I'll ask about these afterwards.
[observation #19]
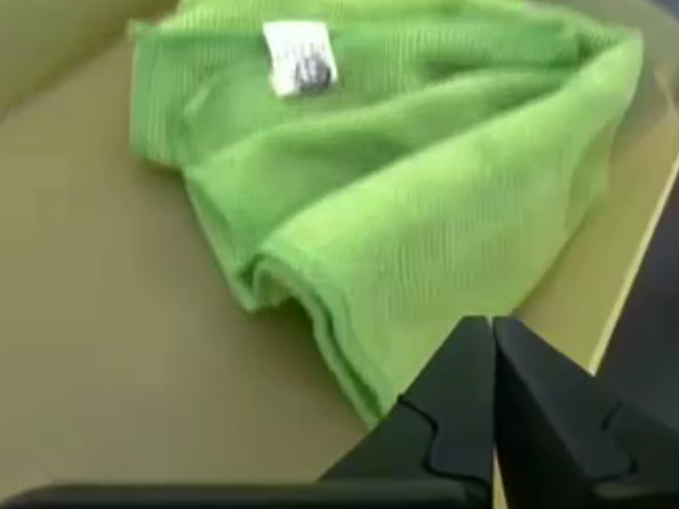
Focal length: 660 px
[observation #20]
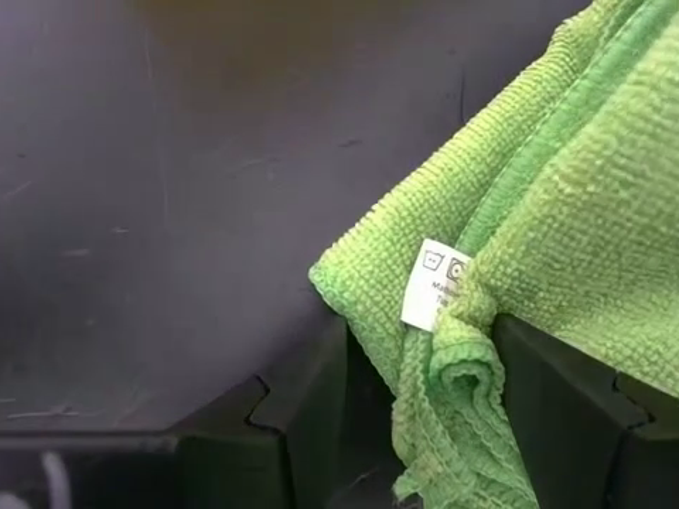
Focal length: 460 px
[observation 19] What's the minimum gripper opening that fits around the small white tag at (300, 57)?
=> 20 mm.
